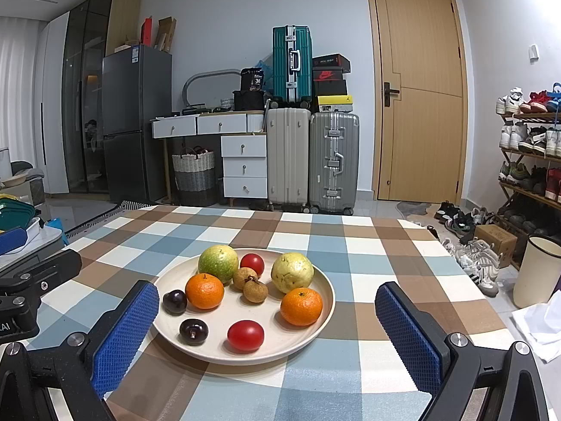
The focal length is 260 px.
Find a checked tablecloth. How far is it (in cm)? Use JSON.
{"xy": [298, 399], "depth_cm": 16.4}
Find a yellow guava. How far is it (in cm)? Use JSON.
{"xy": [292, 272], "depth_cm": 27.4}
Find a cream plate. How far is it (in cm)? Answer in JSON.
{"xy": [212, 349], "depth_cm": 21.1}
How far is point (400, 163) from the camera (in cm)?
211.5
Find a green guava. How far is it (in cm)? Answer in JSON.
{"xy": [218, 263], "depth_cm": 29.5}
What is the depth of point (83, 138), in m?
2.235
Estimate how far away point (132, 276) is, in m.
0.329
